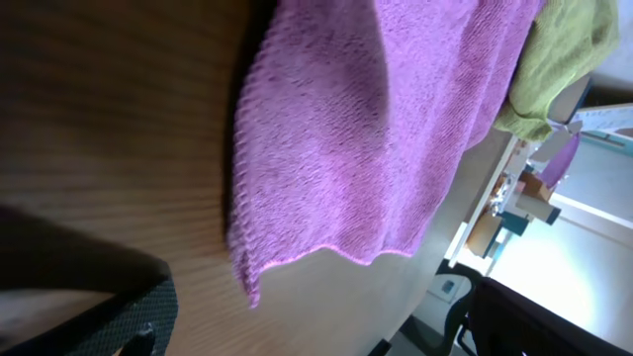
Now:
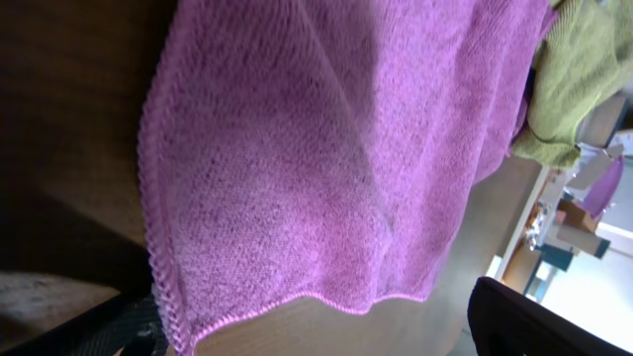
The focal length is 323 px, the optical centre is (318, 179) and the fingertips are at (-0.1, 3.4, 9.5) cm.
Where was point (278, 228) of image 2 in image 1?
[317, 186]
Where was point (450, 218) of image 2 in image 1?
[441, 182]
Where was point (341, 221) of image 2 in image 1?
[368, 181]
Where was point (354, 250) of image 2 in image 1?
[374, 207]
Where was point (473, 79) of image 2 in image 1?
[475, 57]
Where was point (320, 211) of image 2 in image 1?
[352, 172]
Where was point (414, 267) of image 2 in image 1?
[407, 226]
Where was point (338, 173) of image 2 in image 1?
[375, 139]
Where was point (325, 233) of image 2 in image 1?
[351, 192]
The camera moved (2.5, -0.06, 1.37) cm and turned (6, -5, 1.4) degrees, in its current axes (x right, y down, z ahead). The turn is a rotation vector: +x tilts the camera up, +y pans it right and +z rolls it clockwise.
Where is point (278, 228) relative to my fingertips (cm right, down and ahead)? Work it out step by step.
Match in image 1: (317, 186)
Lens distortion: small
With the camera's turn undone = (317, 186) rotated by (-6, 5, -1.4) degrees = (346, 220)
Disparity in x = 346 − 278 = 68 px
Pixels from centre = 346 − 318 = 28 px
Depth = (focal length × move right − pixels from centre × move ahead) ÷ disparity = (323 × 2.5 − 28 × 1.37) ÷ 68 = (807.5 − 38.36) ÷ 68 = 769.14 ÷ 68 = 11.3 cm
Right of the camera = (x − centre x) × depth ÷ focal length = (278 − 318) × 11.3 ÷ 323 = -1.4 cm
Down from the camera = (y − centre y) × depth ÷ focal length = (228 − 179) × 11.3 ÷ 323 = 1.7 cm
Offset = (right, down, depth) − fingertips = (-1.4, 1.7, 11.3) − (-0.1, 3.4, 9.5) = (-1.3, -1.7, 1.8) cm
Between the fingers? no
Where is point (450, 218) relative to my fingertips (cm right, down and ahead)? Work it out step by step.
Match in image 1: (441, 182)
Lens distortion: small
With the camera's turn undone = (441, 182) rotated by (-6, 5, -1.4) degrees = (476, 213)
Disparity in x = 476 − 450 = 26 px
Pixels from centre = 476 − 318 = 158 px
Depth = (focal length × move right − pixels from centre × move ahead) ÷ disparity = (323 × 2.5 − 158 × 1.37) ÷ 26 = (807.5 − 216.46) ÷ 26 = 591.04 ÷ 26 = 22.7 cm
Right of the camera = (x − centre x) × depth ÷ focal length = (450 − 318) × 22.7 ÷ 323 = 9.3 cm
Down from the camera = (y − centre y) × depth ÷ focal length = (218 − 179) × 22.7 ÷ 323 = 2.7 cm
Offset = (right, down, depth) − fingertips = (9.3, 2.7, 22.7) − (-0.1, 3.4, 9.5) = (9.4, -0.7, 13.2) cm
Between the fingers? no
